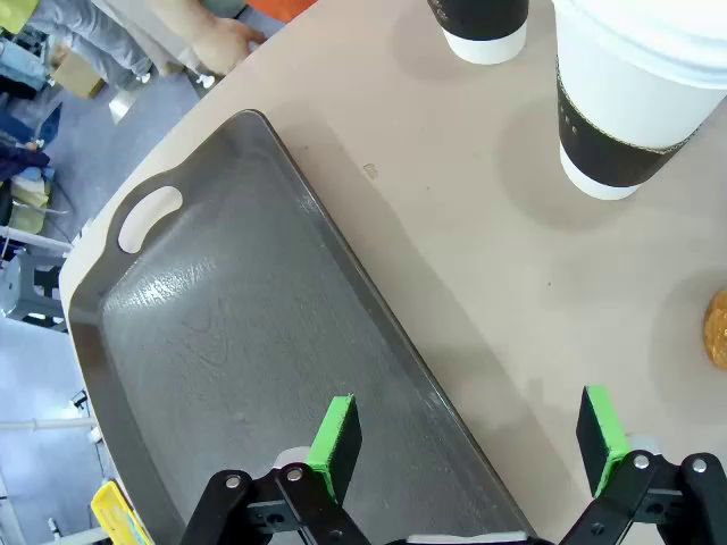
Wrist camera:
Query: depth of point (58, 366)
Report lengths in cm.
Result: 180.5cm.
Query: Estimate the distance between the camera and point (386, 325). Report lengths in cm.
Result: 25.2cm.
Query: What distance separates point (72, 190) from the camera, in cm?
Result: 198.7cm.
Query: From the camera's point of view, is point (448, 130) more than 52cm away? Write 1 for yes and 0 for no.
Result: 0
